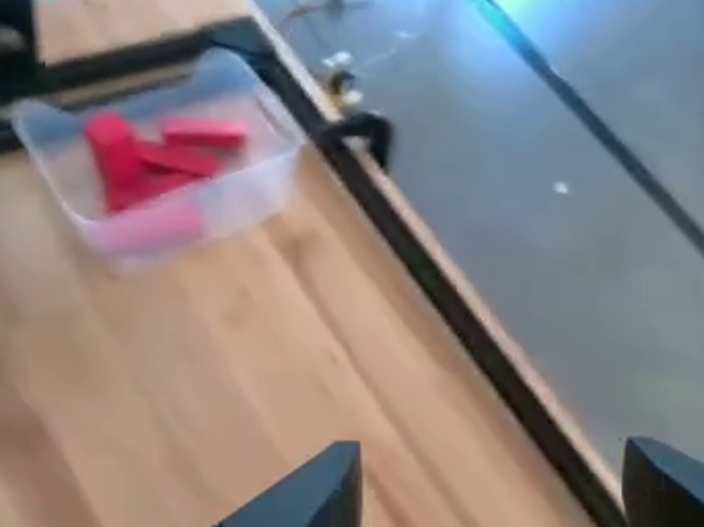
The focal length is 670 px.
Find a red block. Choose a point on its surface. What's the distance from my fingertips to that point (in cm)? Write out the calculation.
Where the fingertips would meet: at (502, 465), depth ≈ 10.9 cm
Red block: at (188, 132), depth ≈ 62.0 cm
Forward = object depth - fingertip depth = 62.0 - 10.9 = 51.1 cm
Right of the fingertips ≈ -24.3 cm
Down from the fingertips ≈ -22.3 cm
Straight-line distance = sqrt(forward^2 + right^2 + down^2) = sqrt(51.1^2 + (-24.3)^2 + (-22.3)^2) = 60.8 cm
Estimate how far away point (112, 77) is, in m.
0.656
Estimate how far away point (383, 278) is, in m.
0.622
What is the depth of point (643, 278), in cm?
188.9
